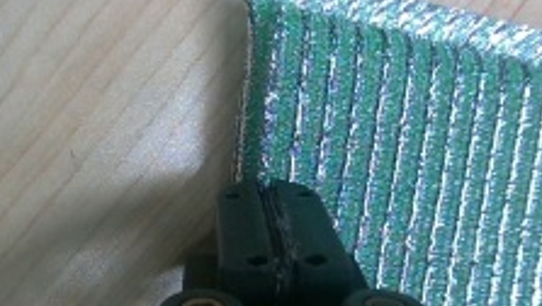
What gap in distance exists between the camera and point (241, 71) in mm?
111

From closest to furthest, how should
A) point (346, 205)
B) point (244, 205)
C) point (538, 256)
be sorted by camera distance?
point (244, 205), point (346, 205), point (538, 256)

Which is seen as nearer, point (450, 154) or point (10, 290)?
point (10, 290)

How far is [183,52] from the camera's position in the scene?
4.55 inches

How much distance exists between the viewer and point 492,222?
136 millimetres

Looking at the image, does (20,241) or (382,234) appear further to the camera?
(382,234)

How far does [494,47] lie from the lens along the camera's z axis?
133 mm

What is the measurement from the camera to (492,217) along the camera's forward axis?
13.6 cm

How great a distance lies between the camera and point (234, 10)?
117mm

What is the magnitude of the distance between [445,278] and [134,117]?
3.29 inches

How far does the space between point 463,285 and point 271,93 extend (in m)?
0.072

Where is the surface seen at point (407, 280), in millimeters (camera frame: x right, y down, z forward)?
(32, 30, 126)

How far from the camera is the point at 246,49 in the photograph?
4.27 inches

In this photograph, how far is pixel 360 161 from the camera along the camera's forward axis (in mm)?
116

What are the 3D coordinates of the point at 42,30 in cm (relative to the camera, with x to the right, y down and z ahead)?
(-4.5, -2.4, 10.3)

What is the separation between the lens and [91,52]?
10.7 cm

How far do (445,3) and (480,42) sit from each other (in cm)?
1.7

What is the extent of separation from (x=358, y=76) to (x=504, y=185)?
0.170ft

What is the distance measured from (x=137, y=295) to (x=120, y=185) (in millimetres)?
24

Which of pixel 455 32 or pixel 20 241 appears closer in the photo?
pixel 20 241

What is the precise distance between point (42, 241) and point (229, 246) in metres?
0.044

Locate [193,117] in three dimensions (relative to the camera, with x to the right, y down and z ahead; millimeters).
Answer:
(-17, -8, 116)

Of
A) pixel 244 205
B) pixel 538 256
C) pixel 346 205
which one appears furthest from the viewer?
pixel 538 256
